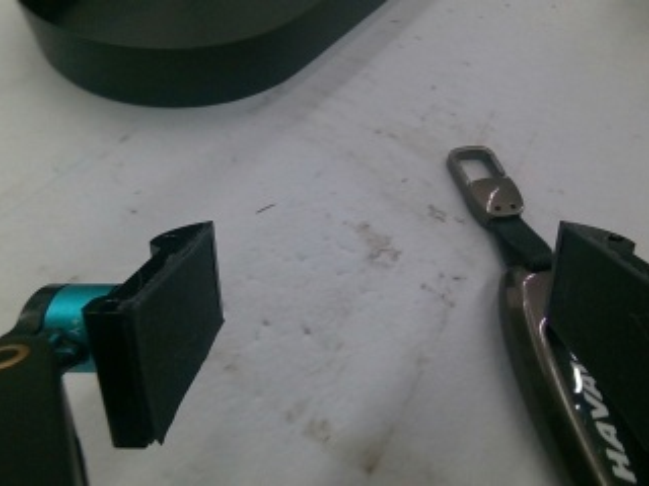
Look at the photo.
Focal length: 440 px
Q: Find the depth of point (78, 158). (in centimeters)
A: 18.8 cm
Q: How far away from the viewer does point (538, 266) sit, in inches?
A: 6.0 in
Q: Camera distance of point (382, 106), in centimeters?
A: 21.9 cm
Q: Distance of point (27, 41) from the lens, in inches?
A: 9.0 in
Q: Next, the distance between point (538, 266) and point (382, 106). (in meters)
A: 0.112 m
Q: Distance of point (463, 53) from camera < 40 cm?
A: Yes
